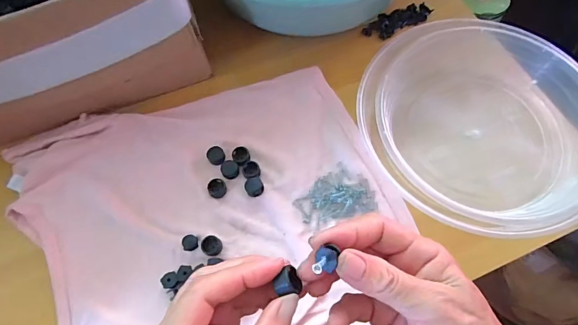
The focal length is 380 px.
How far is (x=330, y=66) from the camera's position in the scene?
1.418 ft

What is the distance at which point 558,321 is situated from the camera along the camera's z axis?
68.9 centimetres

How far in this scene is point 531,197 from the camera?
34.9 centimetres

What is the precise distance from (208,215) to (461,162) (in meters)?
0.255

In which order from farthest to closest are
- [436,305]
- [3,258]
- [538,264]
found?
1. [538,264]
2. [3,258]
3. [436,305]

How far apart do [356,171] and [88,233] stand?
0.850 feet

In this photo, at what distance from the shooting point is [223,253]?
1.095 feet

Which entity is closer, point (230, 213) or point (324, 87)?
point (230, 213)

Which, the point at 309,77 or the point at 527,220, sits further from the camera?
the point at 309,77

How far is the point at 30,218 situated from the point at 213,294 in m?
0.263

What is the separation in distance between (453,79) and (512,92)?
0.064 m

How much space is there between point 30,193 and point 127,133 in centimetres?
10.4

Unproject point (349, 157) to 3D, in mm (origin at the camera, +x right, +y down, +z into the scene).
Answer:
(60, -5, 372)

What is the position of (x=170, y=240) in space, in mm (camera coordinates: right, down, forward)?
(-108, 71, 342)

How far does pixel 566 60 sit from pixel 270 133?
0.297m

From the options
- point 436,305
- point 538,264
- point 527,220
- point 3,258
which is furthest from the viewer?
point 538,264

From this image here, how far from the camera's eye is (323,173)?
1.200 feet

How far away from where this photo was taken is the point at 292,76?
403mm

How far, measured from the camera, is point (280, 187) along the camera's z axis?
0.359m

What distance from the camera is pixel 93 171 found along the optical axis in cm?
36.9

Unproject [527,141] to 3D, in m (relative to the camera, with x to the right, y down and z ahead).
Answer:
(0.240, -0.021, 0.379)

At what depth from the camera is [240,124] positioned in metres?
0.386
